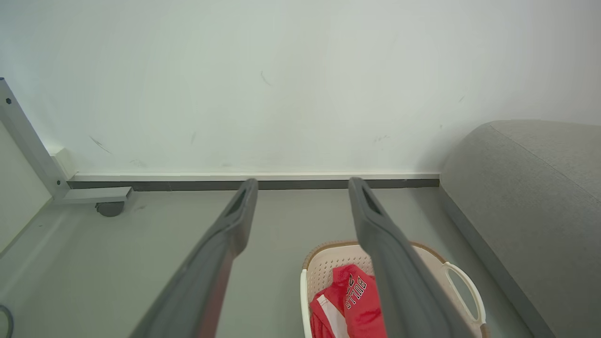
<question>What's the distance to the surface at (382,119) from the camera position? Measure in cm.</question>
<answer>The surface at (382,119) has a depth from the camera of 66 centimeters.</answer>
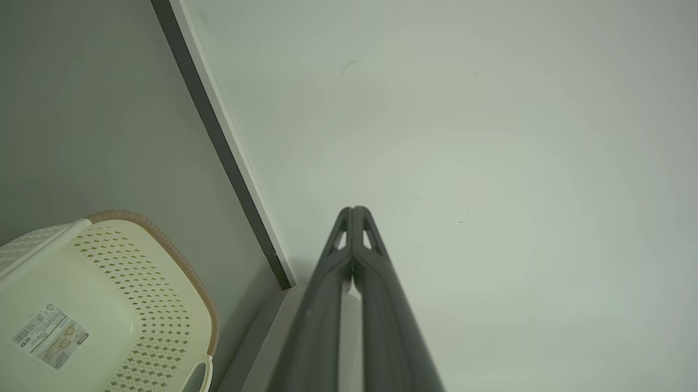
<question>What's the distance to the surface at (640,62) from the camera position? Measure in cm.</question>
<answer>The surface at (640,62) has a depth from the camera of 36 centimeters.</answer>
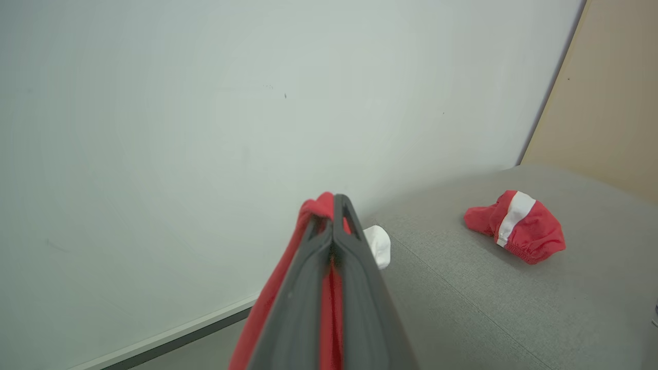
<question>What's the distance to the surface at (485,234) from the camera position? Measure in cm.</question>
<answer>The surface at (485,234) has a depth from the camera of 53 centimeters.</answer>
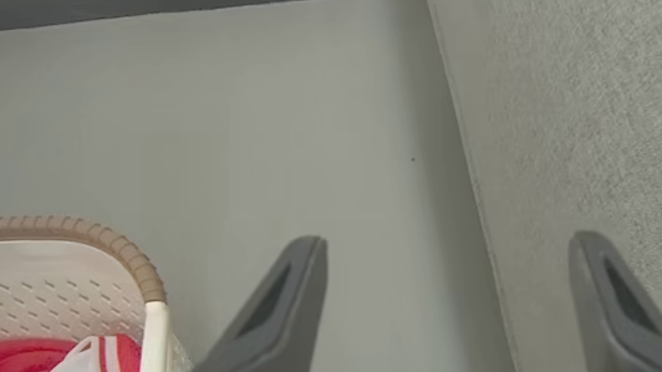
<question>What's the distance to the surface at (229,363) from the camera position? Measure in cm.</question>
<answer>The surface at (229,363) has a depth from the camera of 9 centimeters.</answer>
